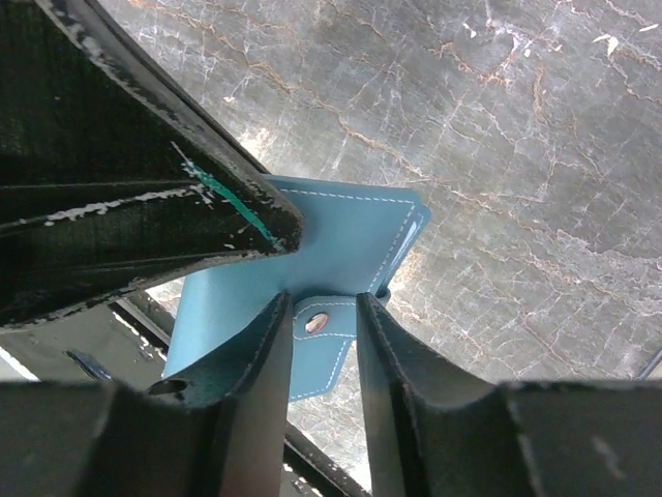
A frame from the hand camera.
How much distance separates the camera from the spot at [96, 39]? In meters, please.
about 0.072 m
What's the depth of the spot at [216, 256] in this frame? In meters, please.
about 0.119 m
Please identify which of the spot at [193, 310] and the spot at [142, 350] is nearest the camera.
the spot at [193, 310]
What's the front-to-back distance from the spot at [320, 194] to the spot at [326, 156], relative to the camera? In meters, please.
about 0.159 m
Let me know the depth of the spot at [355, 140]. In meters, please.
about 0.281 m
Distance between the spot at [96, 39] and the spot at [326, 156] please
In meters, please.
about 0.219 m
